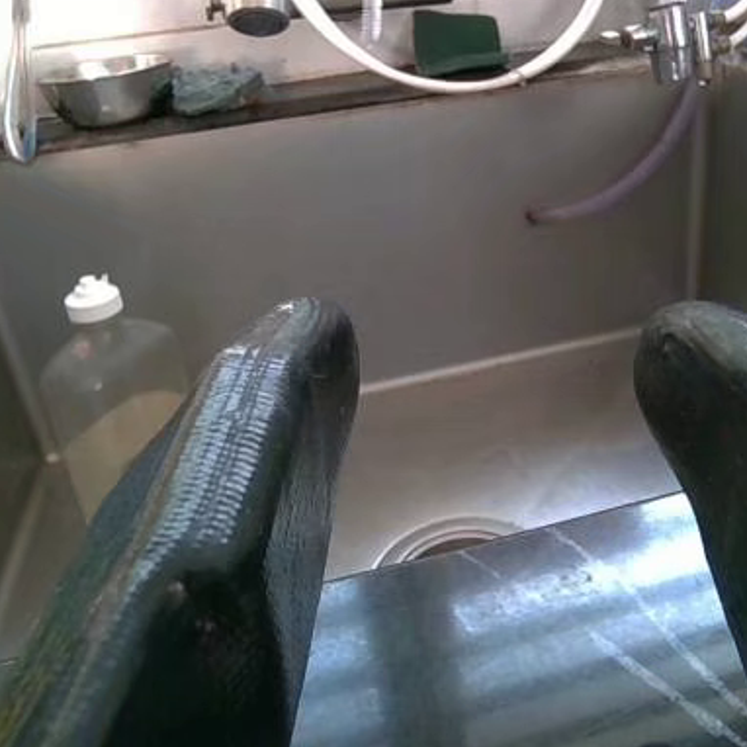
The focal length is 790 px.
[request] What's the distance to the steel bowl from the camera position (mm)?
[reply] Its depth is about 474 millimeters.
[request] Sanity check: how long is the steel bowl really (mm)?
[reply] Estimated 71 millimeters.
